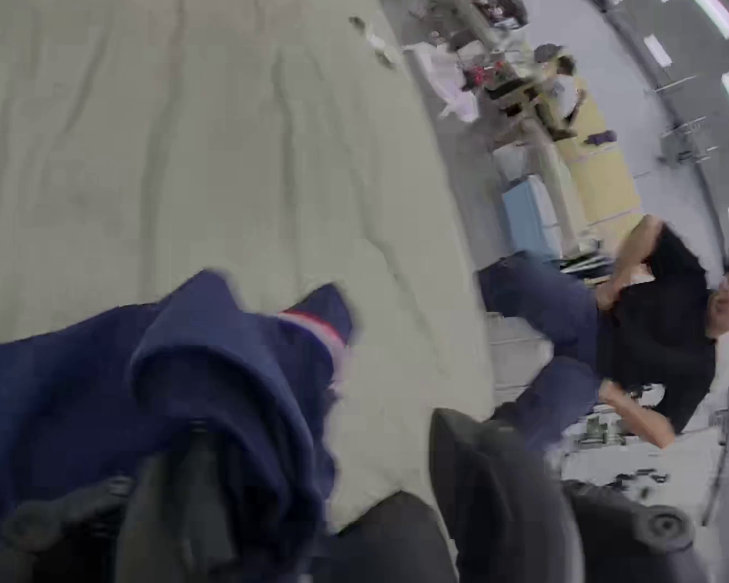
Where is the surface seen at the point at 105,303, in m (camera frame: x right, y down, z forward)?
(-0.165, 0.010, 0.155)

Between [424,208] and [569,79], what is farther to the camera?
[569,79]

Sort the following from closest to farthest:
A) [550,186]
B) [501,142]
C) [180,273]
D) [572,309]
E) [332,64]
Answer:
[180,273]
[332,64]
[572,309]
[550,186]
[501,142]

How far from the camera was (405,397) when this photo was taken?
347mm

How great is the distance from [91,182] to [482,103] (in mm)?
3651

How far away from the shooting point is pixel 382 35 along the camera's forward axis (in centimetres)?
53.8

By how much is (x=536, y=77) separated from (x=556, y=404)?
10.739 ft

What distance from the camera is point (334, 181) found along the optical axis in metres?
0.33

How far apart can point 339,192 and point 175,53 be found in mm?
234

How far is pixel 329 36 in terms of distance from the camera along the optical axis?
0.39 meters

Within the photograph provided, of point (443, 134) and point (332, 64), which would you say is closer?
point (332, 64)

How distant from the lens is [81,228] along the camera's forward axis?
0.15 metres

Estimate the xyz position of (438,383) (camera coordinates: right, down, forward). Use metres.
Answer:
(0.099, 0.123, 0.399)

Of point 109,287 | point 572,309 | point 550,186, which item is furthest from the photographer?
point 550,186

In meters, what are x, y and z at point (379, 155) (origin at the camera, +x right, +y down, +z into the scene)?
(0.021, -0.187, 0.403)

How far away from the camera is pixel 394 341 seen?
1.142 ft

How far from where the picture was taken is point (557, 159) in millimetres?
2444

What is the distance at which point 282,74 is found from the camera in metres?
0.30

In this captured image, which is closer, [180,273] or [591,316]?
[180,273]

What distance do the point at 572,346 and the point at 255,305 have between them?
2.902 feet

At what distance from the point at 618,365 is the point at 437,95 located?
0.93 metres

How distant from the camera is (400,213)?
0.41m

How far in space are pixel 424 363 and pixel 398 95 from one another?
0.47 metres
